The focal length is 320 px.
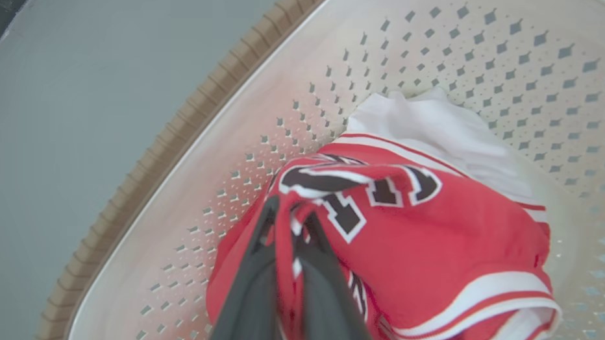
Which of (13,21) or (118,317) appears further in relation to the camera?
(13,21)

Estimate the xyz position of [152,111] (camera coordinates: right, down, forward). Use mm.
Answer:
(-171, -66, 356)

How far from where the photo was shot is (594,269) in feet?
0.58

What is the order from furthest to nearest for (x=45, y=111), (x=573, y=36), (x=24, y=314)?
(x=45, y=111)
(x=24, y=314)
(x=573, y=36)

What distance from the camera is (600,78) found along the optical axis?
142 mm

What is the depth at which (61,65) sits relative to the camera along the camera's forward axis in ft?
1.28

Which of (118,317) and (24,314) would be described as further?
(24,314)

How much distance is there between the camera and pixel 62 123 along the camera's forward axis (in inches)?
14.77

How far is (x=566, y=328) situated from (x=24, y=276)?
511mm

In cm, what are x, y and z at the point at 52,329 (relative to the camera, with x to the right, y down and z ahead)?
(-12.5, 8.0, 14.6)

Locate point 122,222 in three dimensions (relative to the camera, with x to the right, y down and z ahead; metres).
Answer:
(-0.094, 0.028, 0.160)

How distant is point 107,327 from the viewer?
0.17 m

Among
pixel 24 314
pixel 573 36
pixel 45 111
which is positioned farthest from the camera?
pixel 45 111

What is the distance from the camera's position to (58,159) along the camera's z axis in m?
0.37

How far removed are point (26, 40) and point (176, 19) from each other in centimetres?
22.8

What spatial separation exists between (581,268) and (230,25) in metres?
0.38

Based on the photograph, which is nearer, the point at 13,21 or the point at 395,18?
the point at 395,18

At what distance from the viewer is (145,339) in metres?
0.19

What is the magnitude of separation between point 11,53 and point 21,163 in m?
0.16

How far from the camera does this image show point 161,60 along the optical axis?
367 millimetres

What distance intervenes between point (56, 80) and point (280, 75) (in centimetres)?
37.6

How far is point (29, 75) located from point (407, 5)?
0.48 metres

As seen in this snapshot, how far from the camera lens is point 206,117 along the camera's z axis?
0.525 feet
